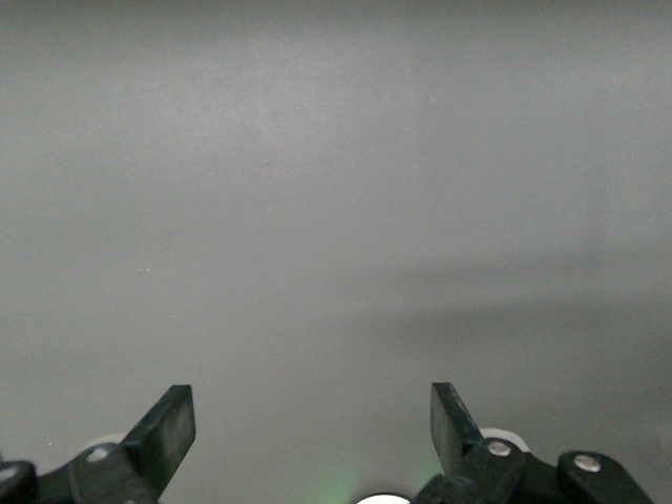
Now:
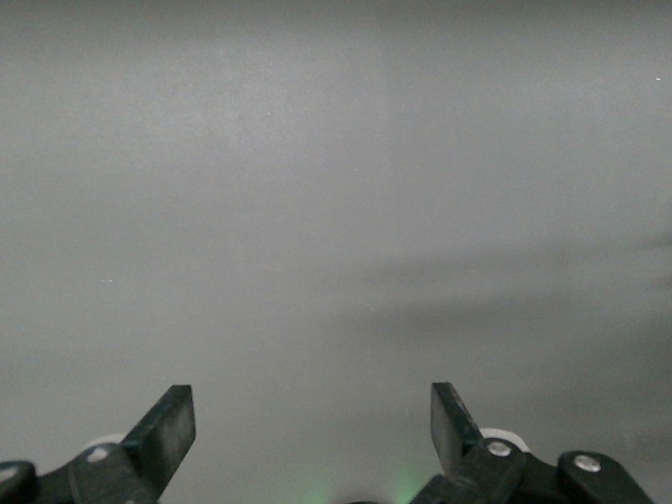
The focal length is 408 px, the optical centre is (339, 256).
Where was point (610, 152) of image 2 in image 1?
[648, 143]
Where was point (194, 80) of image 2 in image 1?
[228, 76]
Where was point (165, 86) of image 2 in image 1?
[201, 83]
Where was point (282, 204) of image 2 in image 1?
[312, 196]
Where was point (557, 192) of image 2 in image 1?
[590, 185]
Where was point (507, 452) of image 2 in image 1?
on the gripper
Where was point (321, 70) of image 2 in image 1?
[351, 65]
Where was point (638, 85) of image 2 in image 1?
out of view
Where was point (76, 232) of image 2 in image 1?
[116, 223]
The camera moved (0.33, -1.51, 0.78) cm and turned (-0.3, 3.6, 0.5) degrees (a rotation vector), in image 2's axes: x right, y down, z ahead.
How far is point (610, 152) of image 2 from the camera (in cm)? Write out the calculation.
Same point in image 1: (648, 143)
Lens distortion: small
Without the rotation = (648, 143) rotated by (0.3, -3.6, -0.5) degrees = (609, 143)
Parallax in y = 143 - 152 = -9 px, too small to triangulate
Estimated depth ≈ 56.9 cm
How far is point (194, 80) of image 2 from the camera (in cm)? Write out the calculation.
Same point in image 1: (228, 76)
Lens distortion: small
Without the rotation = (228, 76) rotated by (0.3, -3.6, -0.5) degrees = (198, 71)
Parallax in y = 71 - 80 = -9 px, too small to triangulate
Estimated depth ≈ 54.3 cm
